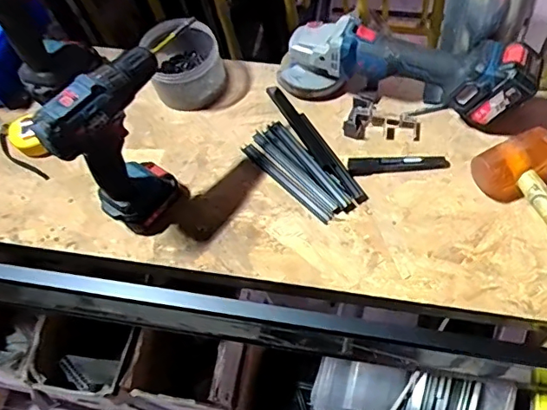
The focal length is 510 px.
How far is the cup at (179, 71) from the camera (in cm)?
81.4
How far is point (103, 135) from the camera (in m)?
0.619
